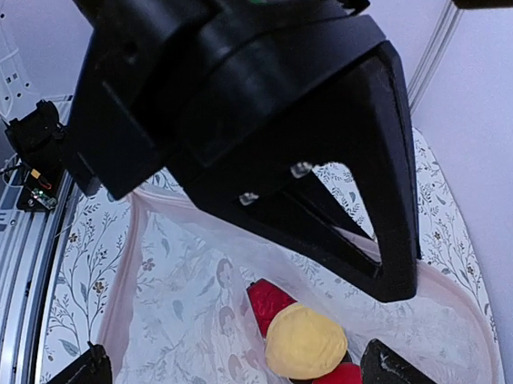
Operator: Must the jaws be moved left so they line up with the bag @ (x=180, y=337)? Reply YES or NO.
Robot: YES
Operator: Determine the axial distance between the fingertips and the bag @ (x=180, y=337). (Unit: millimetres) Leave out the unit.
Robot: 193
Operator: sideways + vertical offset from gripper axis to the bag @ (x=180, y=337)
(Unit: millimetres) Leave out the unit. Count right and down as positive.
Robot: (-64, 216)
